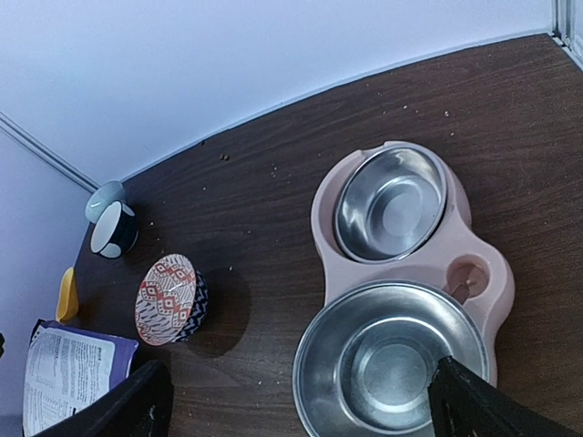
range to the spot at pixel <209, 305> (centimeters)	37.4
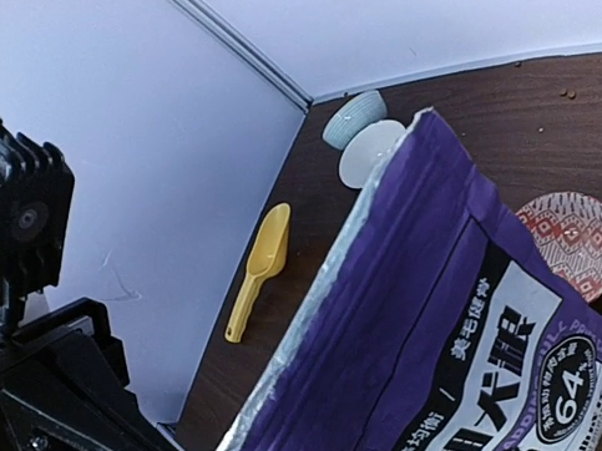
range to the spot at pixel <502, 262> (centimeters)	14.8
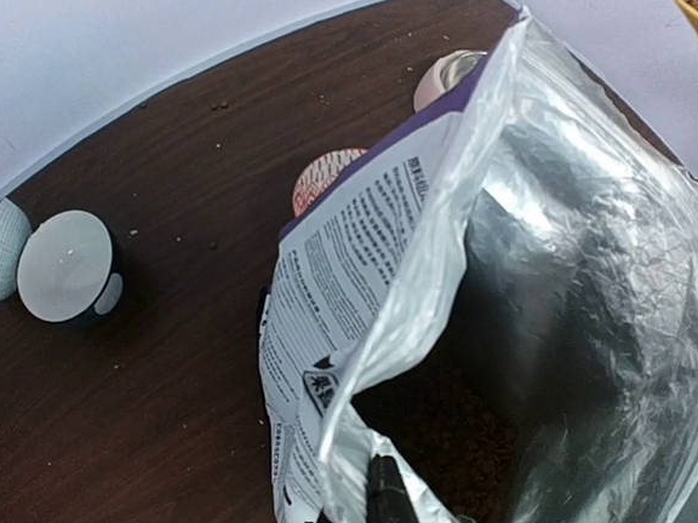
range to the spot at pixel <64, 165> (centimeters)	42.0
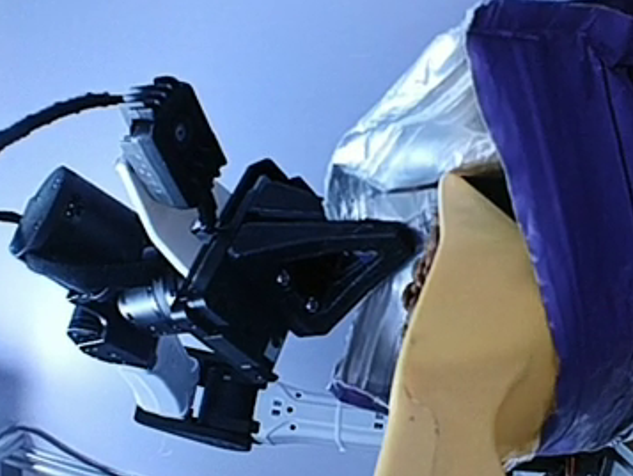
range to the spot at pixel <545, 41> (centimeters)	12.4
